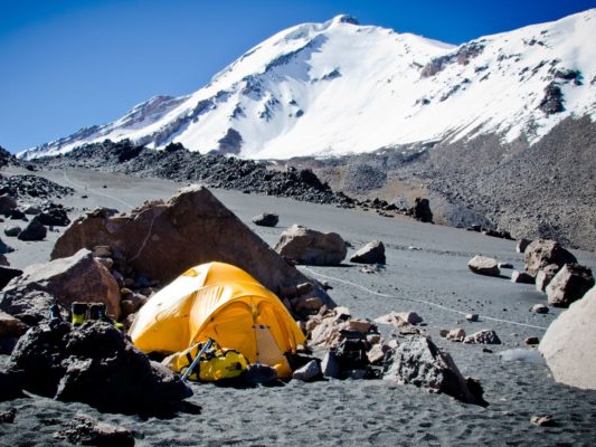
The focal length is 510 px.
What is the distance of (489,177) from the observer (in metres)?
53.4

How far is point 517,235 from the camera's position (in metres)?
37.8

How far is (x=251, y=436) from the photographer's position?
169 inches

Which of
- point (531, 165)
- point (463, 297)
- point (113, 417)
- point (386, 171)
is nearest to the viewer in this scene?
point (113, 417)

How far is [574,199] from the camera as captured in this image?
4225 centimetres

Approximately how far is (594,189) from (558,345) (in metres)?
41.9

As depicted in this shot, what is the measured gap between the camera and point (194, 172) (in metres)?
45.3

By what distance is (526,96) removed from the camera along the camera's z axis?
253 ft

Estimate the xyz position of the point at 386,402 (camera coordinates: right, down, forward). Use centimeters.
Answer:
(91, 187, 535)

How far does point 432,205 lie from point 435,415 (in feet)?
133

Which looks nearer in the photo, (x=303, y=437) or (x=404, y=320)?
(x=303, y=437)

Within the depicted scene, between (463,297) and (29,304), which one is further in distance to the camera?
(463,297)

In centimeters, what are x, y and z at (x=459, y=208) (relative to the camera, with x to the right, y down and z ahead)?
(1317, -124, 4249)

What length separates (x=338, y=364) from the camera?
652 centimetres

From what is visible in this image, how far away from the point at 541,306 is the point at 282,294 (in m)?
6.27

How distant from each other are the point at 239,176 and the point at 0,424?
37.4m

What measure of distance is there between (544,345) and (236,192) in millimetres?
30878

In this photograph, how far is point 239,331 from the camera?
6.88 metres

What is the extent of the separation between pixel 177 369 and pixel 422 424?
2.97 metres

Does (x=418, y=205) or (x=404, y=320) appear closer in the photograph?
(x=404, y=320)

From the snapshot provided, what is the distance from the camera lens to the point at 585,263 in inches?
1018

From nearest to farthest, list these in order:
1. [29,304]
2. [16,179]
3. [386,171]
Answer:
1. [29,304]
2. [16,179]
3. [386,171]

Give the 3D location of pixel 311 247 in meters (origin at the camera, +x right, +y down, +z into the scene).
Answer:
(0.41, 0.76, 16.11)
